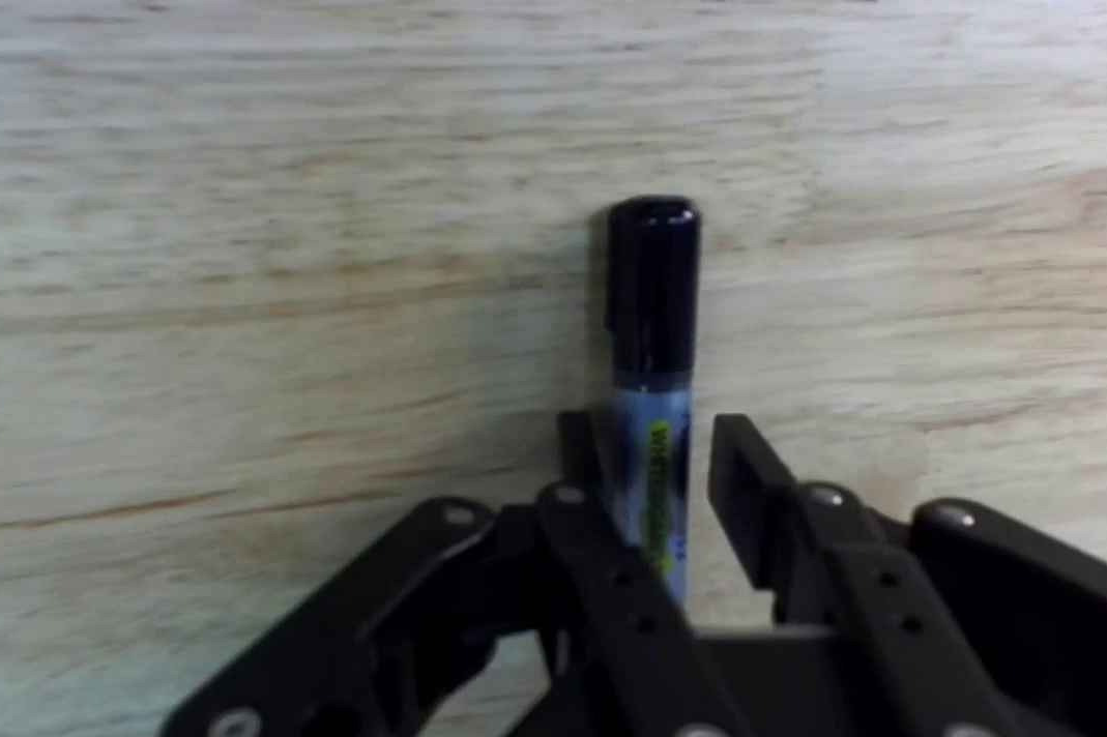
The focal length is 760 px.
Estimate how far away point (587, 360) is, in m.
0.172
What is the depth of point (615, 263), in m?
0.156
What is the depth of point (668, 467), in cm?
16.0
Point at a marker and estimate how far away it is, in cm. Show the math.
Pixel: (653, 220)
Edge pixels: (611, 396), (689, 398)
Size in pixels = sqrt((689 - 611)**2 + (398 - 396)**2) = 78 px
Real size ~ 1.6 cm
Depth = focal length * real size / size in pixels = 760 * 1.6 / 78 = 15.6 cm
